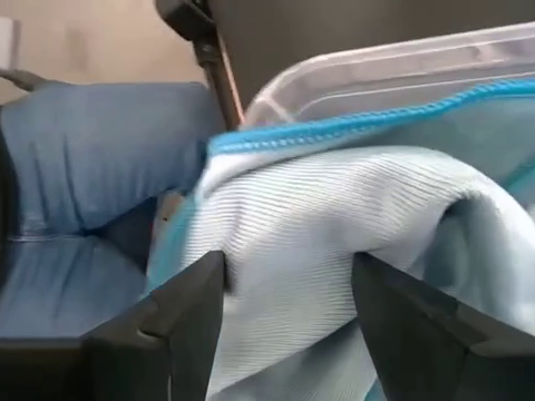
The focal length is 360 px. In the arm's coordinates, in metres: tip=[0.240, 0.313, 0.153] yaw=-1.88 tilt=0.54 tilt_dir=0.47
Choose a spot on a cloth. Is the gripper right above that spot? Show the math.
Cloth: at (408, 184)
Where the gripper would land: (292, 263)
Gap right in the image ~ 0.033 m
Gap up in the image ~ 0.023 m
Image right, in the arm's axes = (cos(yaw), sin(yaw)) = (cos(-1.88), sin(-1.88)) = (-0.304, -0.953)
Image up, in the arm's axes = (-sin(yaw), cos(yaw)) = (0.953, -0.304)
Move = gap right * image right + gap up * image up = 0.033 * (-0.304, -0.953) + 0.023 * (0.953, -0.304) = (0.012, -0.038) m
New position = tip + move = (0.240, 0.313) + (0.012, -0.038) = (0.252, 0.275) m
Distance to move = sqrt(0.012**2 + (-0.038)**2) = 0.040 m
Lined up (within 0.02 m)? 0.040 >= 0.02, so no
